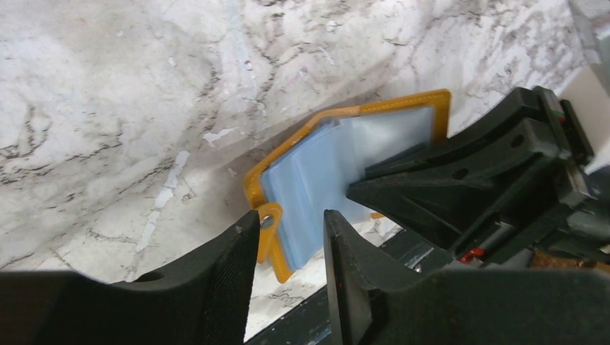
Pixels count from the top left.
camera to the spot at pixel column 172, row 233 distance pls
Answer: About 186 mm
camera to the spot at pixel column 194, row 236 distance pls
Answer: About 195 mm
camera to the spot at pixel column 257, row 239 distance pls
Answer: About 140 mm
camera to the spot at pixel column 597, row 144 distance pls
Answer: About 148 mm
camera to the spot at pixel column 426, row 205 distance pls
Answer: About 207 mm
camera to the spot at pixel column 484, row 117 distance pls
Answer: About 187 mm
